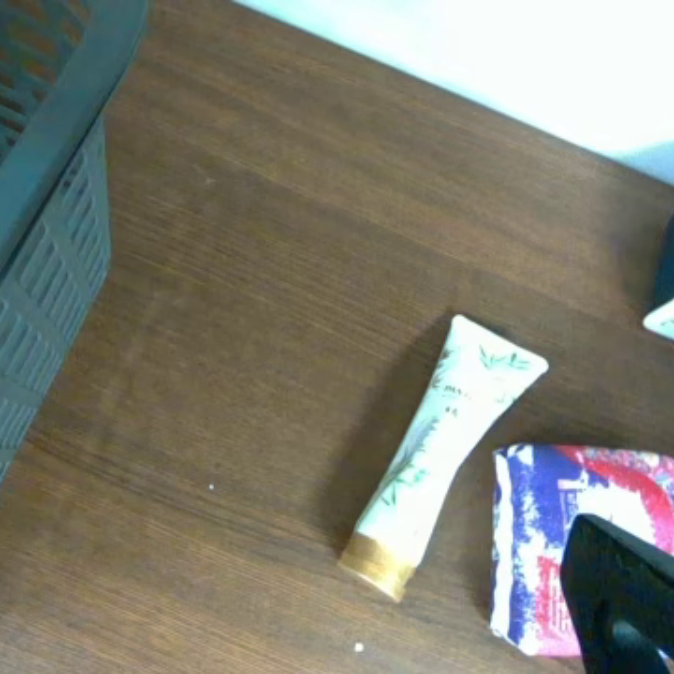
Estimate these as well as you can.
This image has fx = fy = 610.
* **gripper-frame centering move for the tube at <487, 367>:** right by 6in, down by 6in
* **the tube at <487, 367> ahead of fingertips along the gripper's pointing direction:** 13in
